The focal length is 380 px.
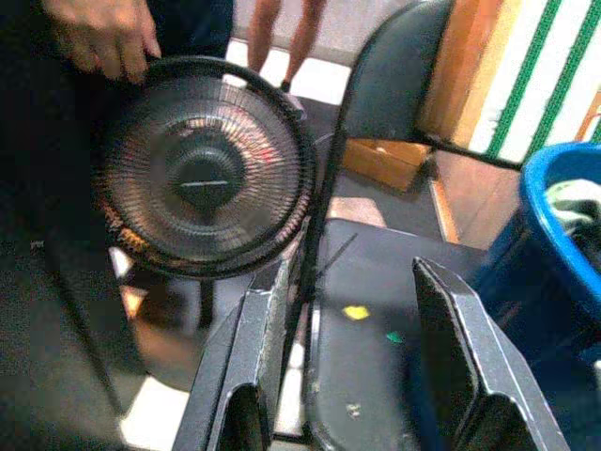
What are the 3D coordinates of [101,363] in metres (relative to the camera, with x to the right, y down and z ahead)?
(-0.316, 0.211, 0.571)

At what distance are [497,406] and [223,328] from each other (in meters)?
0.05

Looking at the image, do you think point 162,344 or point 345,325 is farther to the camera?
point 162,344

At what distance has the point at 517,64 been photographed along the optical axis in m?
0.36

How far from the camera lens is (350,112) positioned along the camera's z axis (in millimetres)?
473

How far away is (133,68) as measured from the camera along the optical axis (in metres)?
0.39

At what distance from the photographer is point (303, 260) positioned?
1.762 feet

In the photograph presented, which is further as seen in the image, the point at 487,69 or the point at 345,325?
the point at 345,325

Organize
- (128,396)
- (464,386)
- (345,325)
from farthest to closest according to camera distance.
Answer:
(128,396)
(345,325)
(464,386)

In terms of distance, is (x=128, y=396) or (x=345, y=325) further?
(x=128, y=396)

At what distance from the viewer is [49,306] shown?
0.41m

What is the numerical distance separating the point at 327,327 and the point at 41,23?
1.445ft

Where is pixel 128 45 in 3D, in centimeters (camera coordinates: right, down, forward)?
(-17.5, -17.4, 36.2)

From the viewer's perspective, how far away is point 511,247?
0.31 meters

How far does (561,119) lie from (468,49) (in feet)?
0.39

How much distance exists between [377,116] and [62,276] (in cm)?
42.0

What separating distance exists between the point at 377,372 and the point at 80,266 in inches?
15.43

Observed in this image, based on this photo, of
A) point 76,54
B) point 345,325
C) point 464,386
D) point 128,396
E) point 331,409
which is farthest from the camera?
point 128,396

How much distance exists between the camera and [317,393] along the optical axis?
43.9 cm

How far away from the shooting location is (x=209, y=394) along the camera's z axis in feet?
0.22

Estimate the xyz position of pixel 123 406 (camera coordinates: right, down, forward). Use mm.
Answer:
(-346, 339, 698)

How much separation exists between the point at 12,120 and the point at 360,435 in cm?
44.5

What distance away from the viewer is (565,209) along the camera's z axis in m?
0.35
